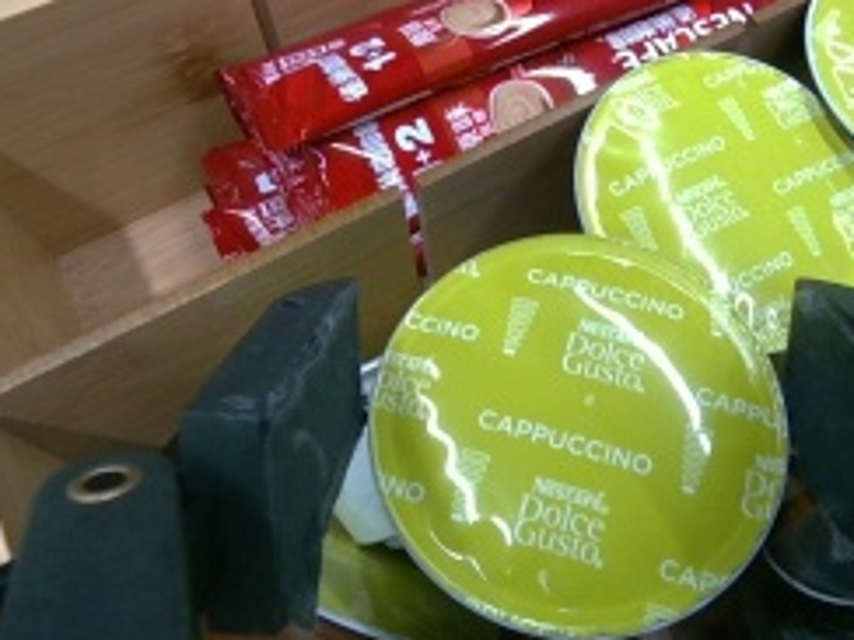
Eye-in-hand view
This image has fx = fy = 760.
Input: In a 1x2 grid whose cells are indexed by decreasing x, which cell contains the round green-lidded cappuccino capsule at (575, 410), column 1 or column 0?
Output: Column 0
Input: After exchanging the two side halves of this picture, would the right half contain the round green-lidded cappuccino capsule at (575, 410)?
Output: No
